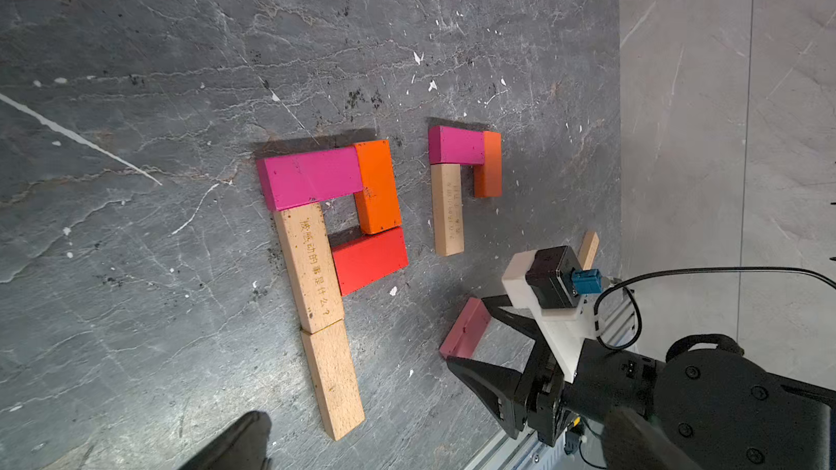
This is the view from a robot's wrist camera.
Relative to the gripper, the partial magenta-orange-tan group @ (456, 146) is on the right.
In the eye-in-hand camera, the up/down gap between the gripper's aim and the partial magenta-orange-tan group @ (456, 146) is 2.1 centimeters up.
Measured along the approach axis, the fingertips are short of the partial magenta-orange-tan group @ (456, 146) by 23.7 centimeters.
